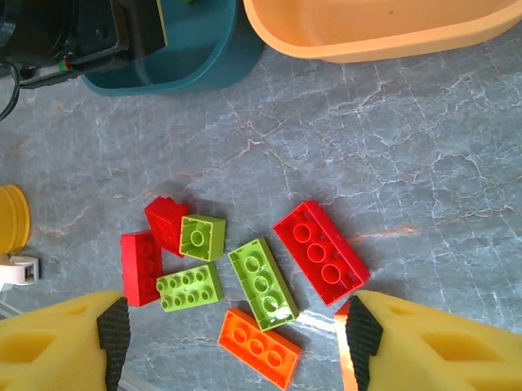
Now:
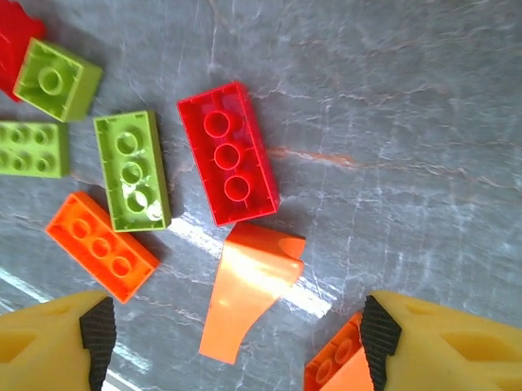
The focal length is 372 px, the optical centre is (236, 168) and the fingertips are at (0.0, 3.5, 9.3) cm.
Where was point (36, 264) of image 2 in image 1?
[218, 373]
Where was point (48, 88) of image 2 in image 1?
[197, 243]
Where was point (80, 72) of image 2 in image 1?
[211, 227]
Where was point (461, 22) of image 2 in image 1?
[445, 104]
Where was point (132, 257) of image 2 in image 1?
[280, 349]
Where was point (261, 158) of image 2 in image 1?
[341, 247]
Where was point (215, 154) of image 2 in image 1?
[308, 254]
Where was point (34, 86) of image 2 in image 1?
[189, 244]
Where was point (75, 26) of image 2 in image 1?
[203, 199]
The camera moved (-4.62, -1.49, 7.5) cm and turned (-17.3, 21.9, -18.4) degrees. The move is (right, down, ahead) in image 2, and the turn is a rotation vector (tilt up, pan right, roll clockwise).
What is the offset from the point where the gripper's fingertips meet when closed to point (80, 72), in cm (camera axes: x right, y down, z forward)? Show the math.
In image 1: (211, 227)
Lens distortion: small, but the point shifts too little to triangulate reliably
Depth by eye: about 18.4 cm
Right of the camera = (x - centre x) * depth / focal length = (80 - 236) * 18.4 / 372 = -7.7 cm
Down from the camera = (y - centre y) * depth / focal length = (72 - 168) * 18.4 / 372 = -4.7 cm
From the fingertips = (right, down, depth) - fingertips = (-7.7, -4.7, 18.4) - (0.0, 3.5, 9.3) = (-7.7, -8.2, 9.1) cm
Between the fingers? no
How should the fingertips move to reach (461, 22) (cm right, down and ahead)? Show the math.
In image 1: (445, 104)
Lens distortion: small
Without the rotation = (445, 104) rotated by (17.3, -21.9, 18.4) degrees = (320, 43)
Parallax in x = 320 - 461 = -141 px
Pixels from centre = 320 - 236 = 84 px
Depth = (focal length * move right - pixels from centre * move ahead) / parallax = (372 * (-4.62) - 84 * 7.5) / (-141) = (-1718.64 - 630) / (-141) = -2348.64 / (-141) = 16.7 cm
Right of the camera: about 10.3 cm
Down from the camera: about -6.7 cm
From the fingertips = (right, down, depth) - fingertips = (10.3, -6.7, 16.7) - (0.0, 3.5, 9.3) = (10.3, -10.2, 7.4) cm
Between the fingers? no
